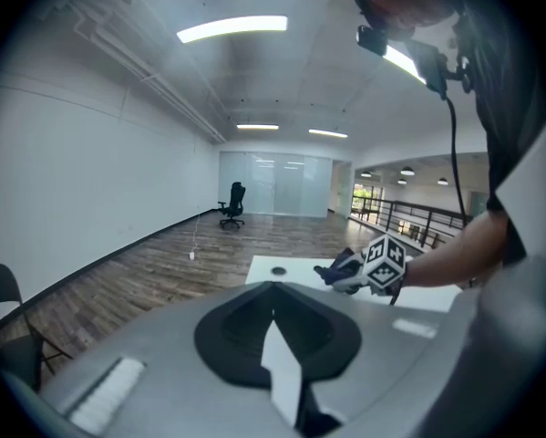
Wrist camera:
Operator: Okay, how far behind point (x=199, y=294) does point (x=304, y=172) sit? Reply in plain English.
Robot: By about 11.0 feet.
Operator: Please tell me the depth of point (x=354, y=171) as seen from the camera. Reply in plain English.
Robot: The depth is 14.7 feet.
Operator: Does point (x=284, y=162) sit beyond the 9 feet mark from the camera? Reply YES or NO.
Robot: YES
